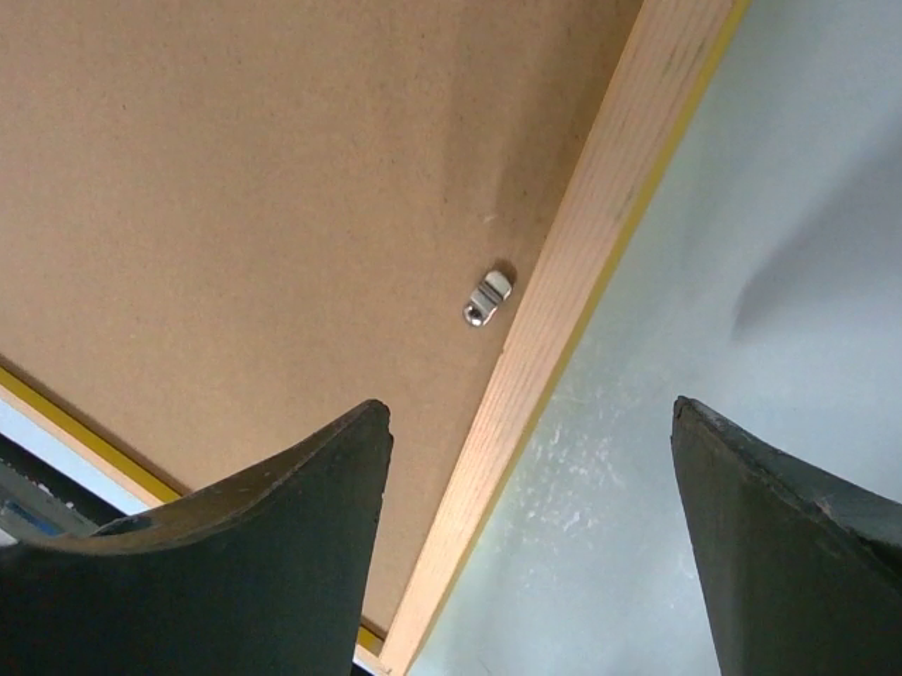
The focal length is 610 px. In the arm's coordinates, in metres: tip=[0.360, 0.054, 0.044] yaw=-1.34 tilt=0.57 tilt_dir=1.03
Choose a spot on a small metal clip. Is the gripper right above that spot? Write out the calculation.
Small metal clip: pixel (491, 292)
Going straight down, the gripper lands at: (560, 372)
Gap right in the picture ≈ -0.022 m
Gap up in the picture ≈ 0.019 m
Picture right, in the arm's axes = (cos(yaw), sin(yaw)) = (cos(-1.34), sin(-1.34)) = (0.229, -0.973)
Picture up, in the arm's axes = (-sin(yaw), cos(yaw)) = (0.973, 0.229)
Move = gap right · picture right + gap up · picture up = -0.022 · (0.229, -0.973) + 0.019 · (0.973, 0.229) = (0.013, 0.026) m
New position = tip + move = (0.360, 0.054) + (0.013, 0.026) = (0.373, 0.080) m
Length of the move = √(0.013² + 0.026²) = 0.029 m
Lined up (within 0.02 m)? 0.029 ≥ 0.02, so no
